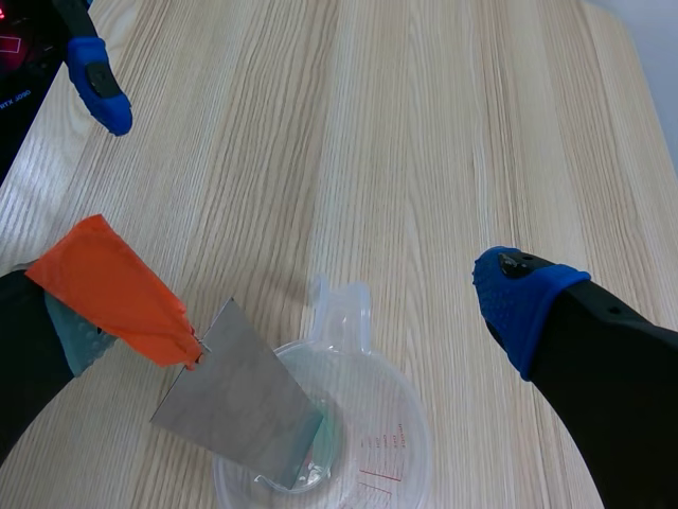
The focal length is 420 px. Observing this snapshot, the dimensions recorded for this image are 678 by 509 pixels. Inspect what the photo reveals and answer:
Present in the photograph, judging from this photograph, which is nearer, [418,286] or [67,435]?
[67,435]

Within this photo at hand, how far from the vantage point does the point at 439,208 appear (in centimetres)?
35.0

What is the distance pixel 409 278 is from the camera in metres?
0.317

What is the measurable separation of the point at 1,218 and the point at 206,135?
0.143 meters

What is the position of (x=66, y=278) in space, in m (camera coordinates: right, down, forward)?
(-0.053, 0.005, 0.078)

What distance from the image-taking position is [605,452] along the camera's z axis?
0.244 ft

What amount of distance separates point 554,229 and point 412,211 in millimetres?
140

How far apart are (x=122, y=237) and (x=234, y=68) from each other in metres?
0.174

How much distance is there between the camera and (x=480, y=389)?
0.975 ft

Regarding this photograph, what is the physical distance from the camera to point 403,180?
0.351m

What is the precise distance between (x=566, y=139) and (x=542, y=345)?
16.12 inches

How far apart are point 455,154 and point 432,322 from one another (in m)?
0.162

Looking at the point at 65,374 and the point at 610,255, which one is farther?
the point at 610,255

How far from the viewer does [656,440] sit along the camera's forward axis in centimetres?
6.4

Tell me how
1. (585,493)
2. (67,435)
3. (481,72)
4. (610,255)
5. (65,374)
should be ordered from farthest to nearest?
(481,72)
(610,255)
(585,493)
(67,435)
(65,374)

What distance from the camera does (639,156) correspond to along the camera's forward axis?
1.474 feet

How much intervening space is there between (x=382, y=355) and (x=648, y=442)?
0.228 m

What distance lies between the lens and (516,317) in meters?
0.095

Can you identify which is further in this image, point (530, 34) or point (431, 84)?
point (530, 34)

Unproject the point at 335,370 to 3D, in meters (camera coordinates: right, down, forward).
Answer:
(-0.007, 0.078, 0.275)

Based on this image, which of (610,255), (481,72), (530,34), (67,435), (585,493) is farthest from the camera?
(530,34)

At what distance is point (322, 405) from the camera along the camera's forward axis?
0.264 metres

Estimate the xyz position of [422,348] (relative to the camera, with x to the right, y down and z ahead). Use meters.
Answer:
(0.055, 0.069, 0.298)
